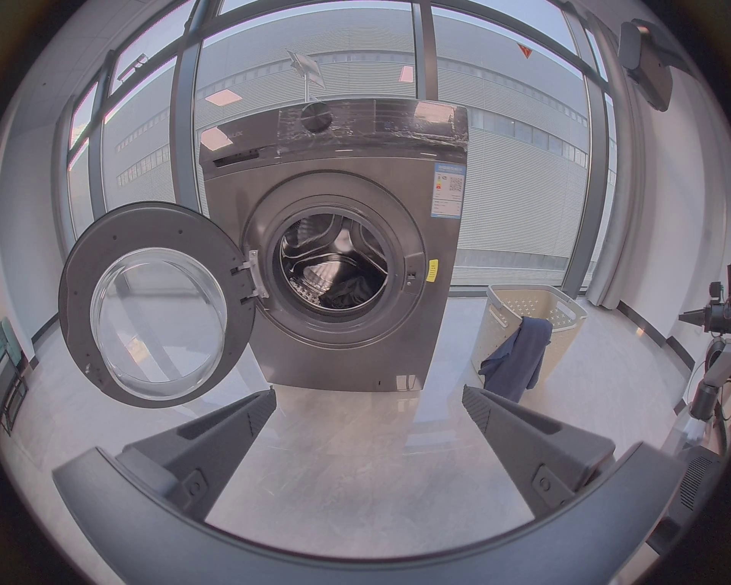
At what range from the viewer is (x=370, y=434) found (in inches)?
21.17

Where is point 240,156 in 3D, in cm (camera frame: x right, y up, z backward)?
(-26.5, 28.6, -32.2)

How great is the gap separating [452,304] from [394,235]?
955mm

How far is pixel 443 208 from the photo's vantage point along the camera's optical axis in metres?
0.373

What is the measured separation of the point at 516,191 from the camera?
102.7cm

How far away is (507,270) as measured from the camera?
4.251ft

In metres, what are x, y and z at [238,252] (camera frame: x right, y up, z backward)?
(-0.292, 0.090, -0.404)

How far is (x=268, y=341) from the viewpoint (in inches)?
22.15

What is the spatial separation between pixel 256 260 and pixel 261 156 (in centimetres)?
24.0

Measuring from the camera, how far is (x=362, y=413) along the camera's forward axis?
1.986 ft

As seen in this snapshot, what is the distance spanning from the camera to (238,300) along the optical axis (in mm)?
416

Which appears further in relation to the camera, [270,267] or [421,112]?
[270,267]

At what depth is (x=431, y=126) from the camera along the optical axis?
0.290m

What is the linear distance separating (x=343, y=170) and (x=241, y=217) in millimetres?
257

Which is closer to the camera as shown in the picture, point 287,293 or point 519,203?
point 287,293

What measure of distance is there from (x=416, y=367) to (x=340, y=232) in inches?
20.31

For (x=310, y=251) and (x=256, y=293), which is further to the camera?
(x=310, y=251)

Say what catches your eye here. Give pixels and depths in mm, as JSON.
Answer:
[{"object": "drum", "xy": [336, 261], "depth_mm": 713}]
